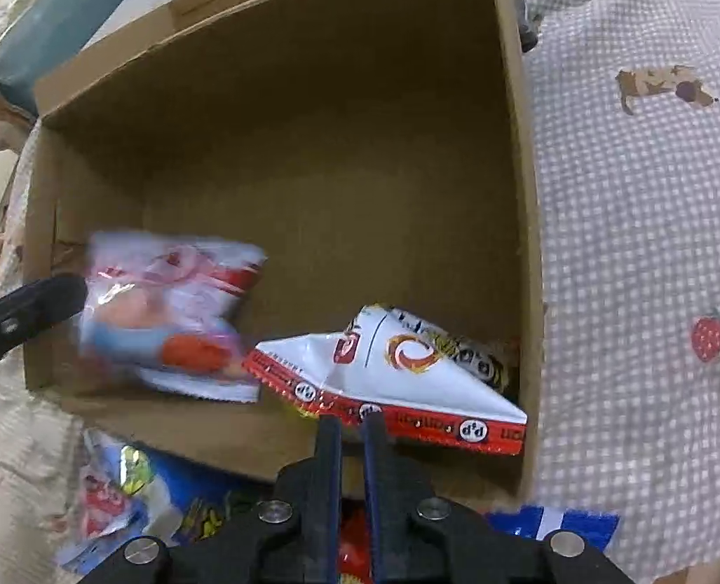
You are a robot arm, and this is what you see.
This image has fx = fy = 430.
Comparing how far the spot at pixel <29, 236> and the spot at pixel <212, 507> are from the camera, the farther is the spot at pixel <29, 236>.
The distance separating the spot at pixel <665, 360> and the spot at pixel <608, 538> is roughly 8 cm.
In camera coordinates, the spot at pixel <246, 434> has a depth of 17 cm.
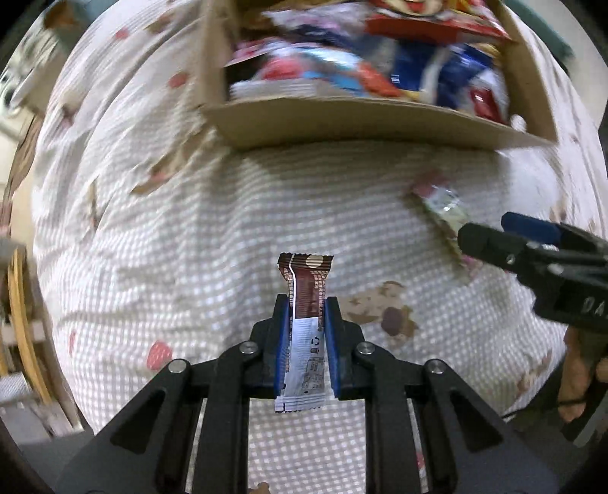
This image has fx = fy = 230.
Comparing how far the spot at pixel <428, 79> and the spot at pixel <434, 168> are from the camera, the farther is the spot at pixel <434, 168>.
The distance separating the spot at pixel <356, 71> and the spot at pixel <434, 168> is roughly 10 cm.
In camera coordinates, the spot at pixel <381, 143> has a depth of 16 cm.
